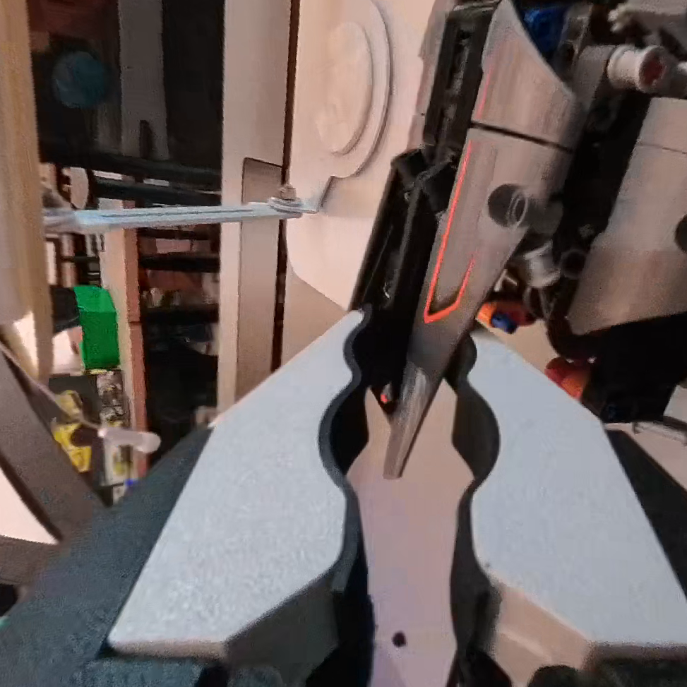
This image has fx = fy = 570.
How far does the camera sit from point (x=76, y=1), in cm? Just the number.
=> 109.2
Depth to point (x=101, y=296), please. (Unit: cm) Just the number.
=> 201.6
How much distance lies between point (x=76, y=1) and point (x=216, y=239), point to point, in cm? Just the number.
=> 195.3
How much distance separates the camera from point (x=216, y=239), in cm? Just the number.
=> 303.7
